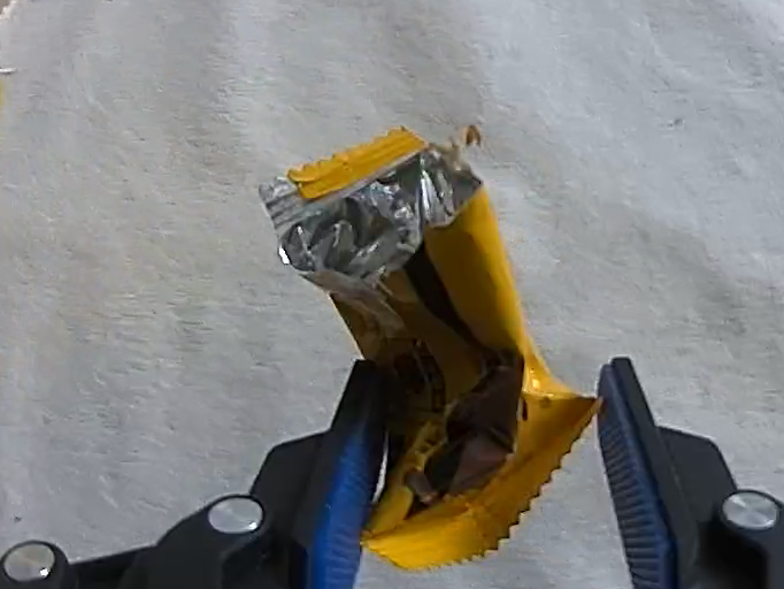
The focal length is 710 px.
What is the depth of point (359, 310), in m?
0.112
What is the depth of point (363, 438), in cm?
10.1
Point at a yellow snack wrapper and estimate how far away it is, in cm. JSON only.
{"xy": [436, 333], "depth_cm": 10.9}
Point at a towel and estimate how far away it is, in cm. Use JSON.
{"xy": [729, 125], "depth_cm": 24.4}
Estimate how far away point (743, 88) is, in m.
0.252
